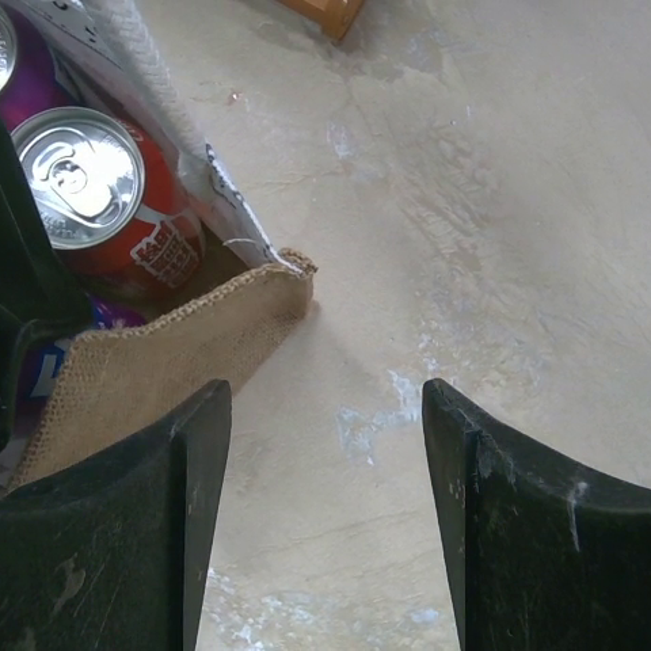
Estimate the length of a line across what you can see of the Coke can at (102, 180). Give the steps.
Physical size ≈ 9.4 cm
Opposite edges: (71, 108), (153, 299)
Size in the image = √((153 − 71)² + (299 − 108)²) = 208 px
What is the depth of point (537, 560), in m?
0.067
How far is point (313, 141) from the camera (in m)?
0.322
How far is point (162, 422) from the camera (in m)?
0.110
